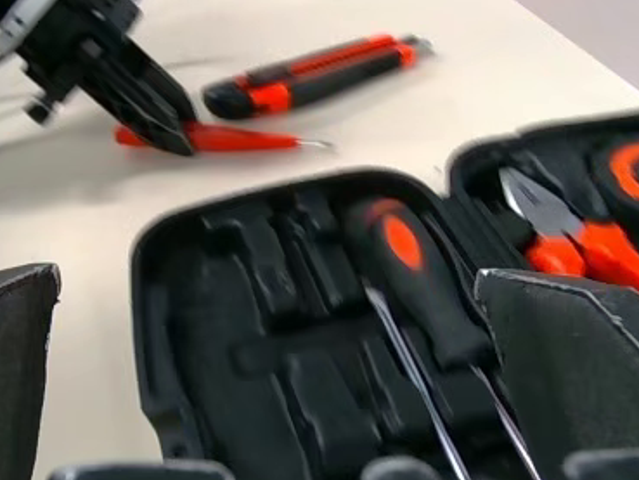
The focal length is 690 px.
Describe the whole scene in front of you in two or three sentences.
A black moulded tool case lies open on a pale table, with black and red screwdrivers in one half and red-handled pliers in the other. Behind it are a red and black utility knife and a slim red tool with a metal tip, which a black gripper-like device at the upper left is touching or holding. Dark parts of my own gripper show at the left, right and bottom edges of the view.
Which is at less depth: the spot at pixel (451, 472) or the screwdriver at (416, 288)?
spot at pixel (451, 472)
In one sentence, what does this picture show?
An open black tool case holding screwdrivers and pliers sits on a pale tabletop, with a red and black utility knife and a slim red tool lying behind it.
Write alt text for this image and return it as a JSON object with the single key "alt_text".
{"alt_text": "Open black tool case with screwdrivers and red-handled pliers on a pale table, with a utility knife and a slim red tool behind it, seen from a gripper's camera."}
